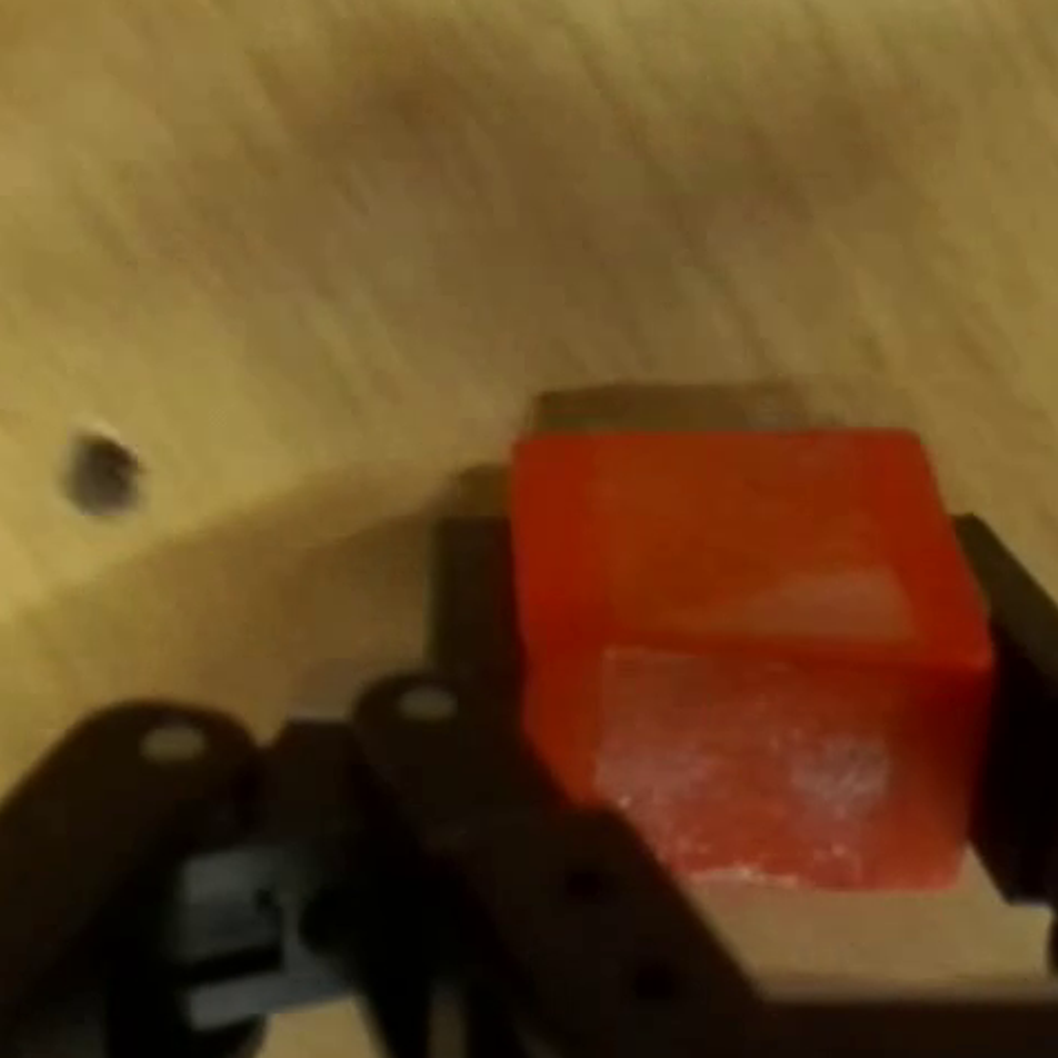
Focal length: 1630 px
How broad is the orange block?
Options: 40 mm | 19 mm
40 mm
